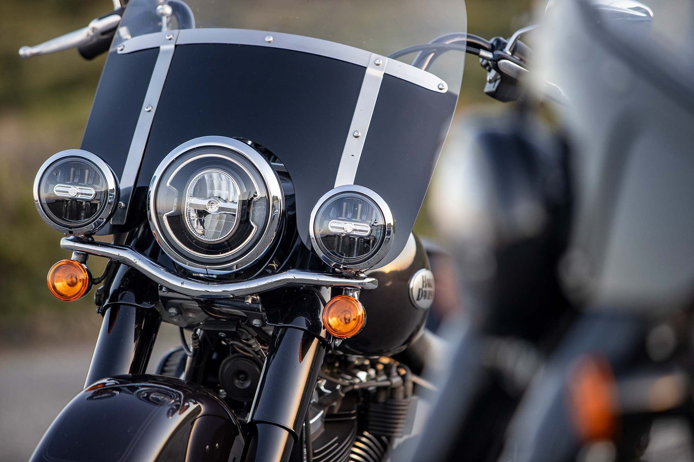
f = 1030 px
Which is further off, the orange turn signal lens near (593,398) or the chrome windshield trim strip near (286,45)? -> The chrome windshield trim strip
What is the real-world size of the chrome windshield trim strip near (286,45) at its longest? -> ~1.4 feet
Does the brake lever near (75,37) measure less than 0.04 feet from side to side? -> Nope
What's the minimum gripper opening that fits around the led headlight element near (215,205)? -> ~0.6 feet
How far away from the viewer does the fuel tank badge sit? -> ~4.9 feet
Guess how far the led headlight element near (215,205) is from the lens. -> ~4.2 feet
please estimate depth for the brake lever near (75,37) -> ~5.4 feet
